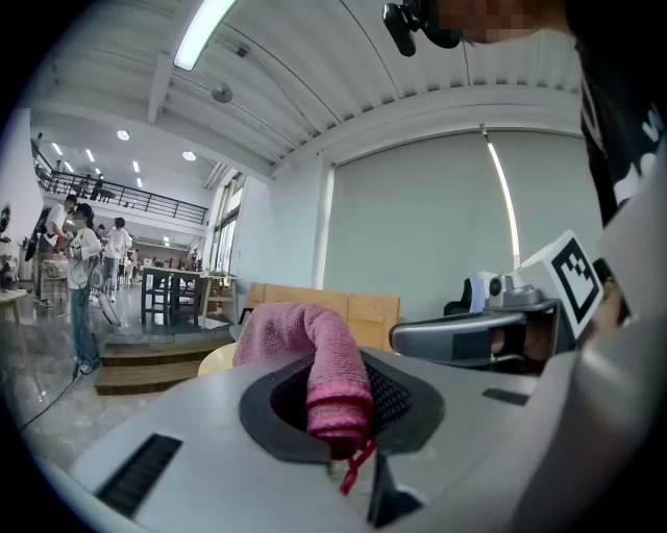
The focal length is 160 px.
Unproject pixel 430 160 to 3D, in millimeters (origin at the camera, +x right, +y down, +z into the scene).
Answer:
(954, -1047, 1241)

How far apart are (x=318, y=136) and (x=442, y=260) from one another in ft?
6.943

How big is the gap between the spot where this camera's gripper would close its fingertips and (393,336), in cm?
4.1

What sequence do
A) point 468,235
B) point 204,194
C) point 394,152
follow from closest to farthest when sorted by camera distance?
point 468,235, point 394,152, point 204,194

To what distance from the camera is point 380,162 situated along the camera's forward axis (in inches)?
60.74

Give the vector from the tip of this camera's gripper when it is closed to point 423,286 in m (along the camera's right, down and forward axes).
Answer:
(0.719, 0.117, 1.071)

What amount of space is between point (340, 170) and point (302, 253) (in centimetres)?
119.2

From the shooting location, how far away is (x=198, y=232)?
4949 millimetres

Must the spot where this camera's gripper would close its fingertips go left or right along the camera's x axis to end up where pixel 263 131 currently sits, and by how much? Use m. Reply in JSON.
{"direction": "left", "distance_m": 0.984}

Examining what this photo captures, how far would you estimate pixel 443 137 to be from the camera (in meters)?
1.171

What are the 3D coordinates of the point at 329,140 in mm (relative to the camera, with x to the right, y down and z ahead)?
(-60, -1562, 1633)

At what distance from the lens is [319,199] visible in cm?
173.2

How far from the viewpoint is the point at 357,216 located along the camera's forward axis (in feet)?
5.298

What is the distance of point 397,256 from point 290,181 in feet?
6.086

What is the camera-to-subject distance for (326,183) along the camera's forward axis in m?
1.828

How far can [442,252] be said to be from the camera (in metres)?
1.132

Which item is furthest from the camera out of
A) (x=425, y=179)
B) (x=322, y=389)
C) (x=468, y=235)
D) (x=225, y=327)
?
(x=225, y=327)

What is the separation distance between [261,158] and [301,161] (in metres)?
0.813

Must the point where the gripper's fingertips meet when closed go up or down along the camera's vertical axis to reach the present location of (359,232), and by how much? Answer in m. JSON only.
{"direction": "up", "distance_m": 0.397}

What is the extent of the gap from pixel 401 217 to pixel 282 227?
1.479 metres

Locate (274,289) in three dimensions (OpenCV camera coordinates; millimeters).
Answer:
(-746, 297, 1867)

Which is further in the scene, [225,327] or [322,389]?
[225,327]

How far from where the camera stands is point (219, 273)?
6.823ft

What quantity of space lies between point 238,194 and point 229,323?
448.0cm

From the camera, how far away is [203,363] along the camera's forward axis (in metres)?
0.472

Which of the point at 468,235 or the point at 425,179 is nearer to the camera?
the point at 468,235

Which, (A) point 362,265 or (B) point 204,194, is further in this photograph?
(B) point 204,194
